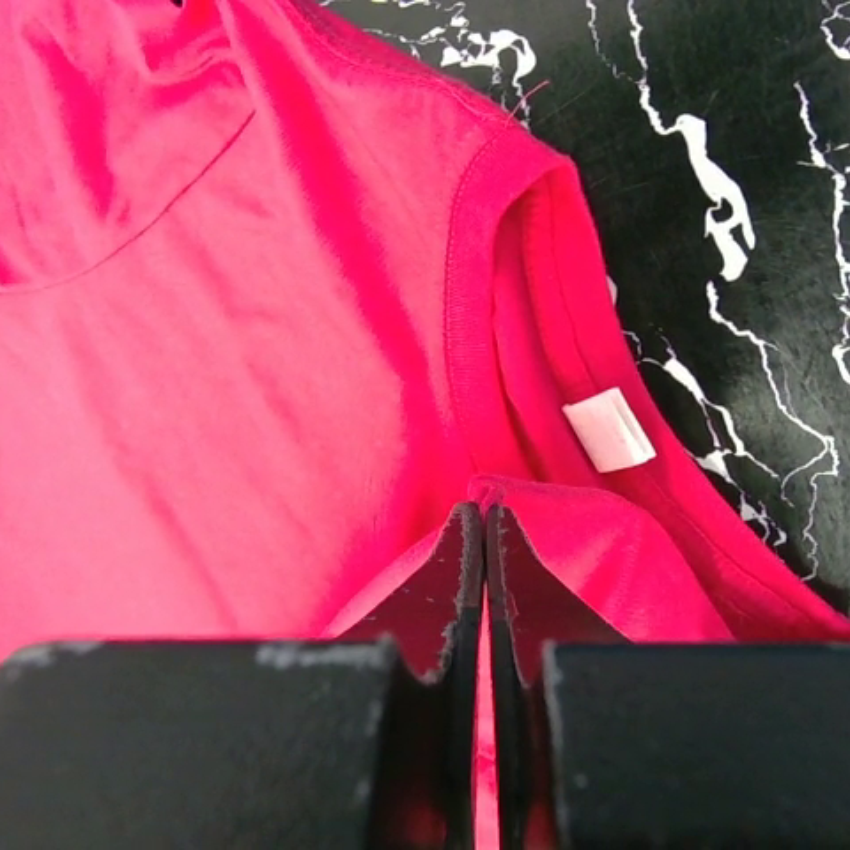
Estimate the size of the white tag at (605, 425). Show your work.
Real span ≈ 2.6 cm
Endpoints: (589, 397), (629, 466)
Span in the image = √((629 - 589)² + (466 - 397)²) = 80 px
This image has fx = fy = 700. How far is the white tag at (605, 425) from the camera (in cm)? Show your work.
Depth = focal length · real span / span in the image = 700 · 2.6 / 80 = 22.8 cm
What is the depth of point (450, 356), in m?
0.241
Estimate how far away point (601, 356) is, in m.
0.227
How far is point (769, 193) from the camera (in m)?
0.210
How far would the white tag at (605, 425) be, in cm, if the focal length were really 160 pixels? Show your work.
Depth = focal length · real span / span in the image = 160 · 2.6 / 80 = 5.2 cm
